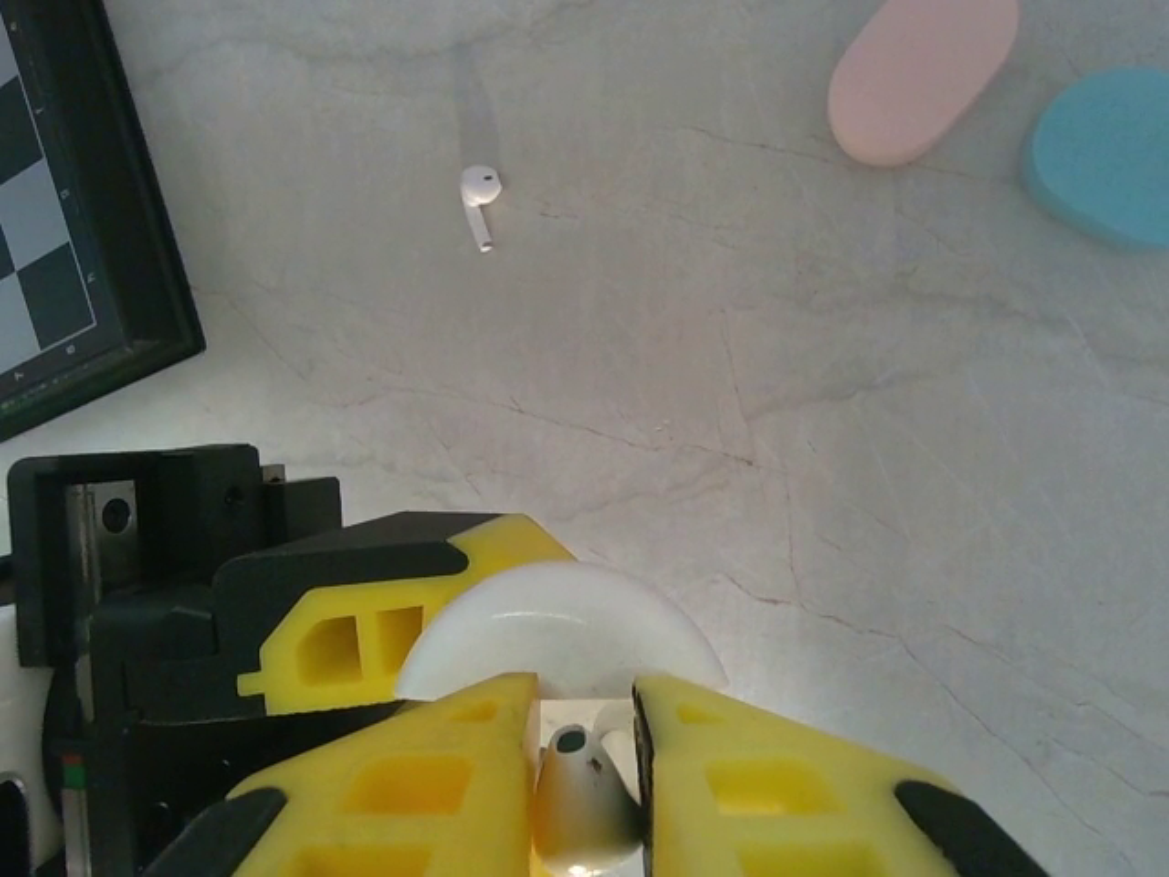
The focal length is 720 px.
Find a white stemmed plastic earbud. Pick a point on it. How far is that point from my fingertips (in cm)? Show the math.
Where the fingertips would meet: pixel (587, 711), depth ~ 9.3 cm
White stemmed plastic earbud: pixel (481, 187), depth ~ 28.9 cm
Forward = object depth - fingertip depth = 28.9 - 9.3 = 19.6 cm
Right of the fingertips ~ -4.0 cm
Down from the fingertips ~ -13.7 cm
Distance = sqrt(forward**2 + right**2 + down**2) = sqrt(19.6**2 + (-4.0)**2 + (-13.7)**2) = 24.2 cm
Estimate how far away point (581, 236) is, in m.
0.286
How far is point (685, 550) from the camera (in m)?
0.284
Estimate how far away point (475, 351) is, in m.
0.307
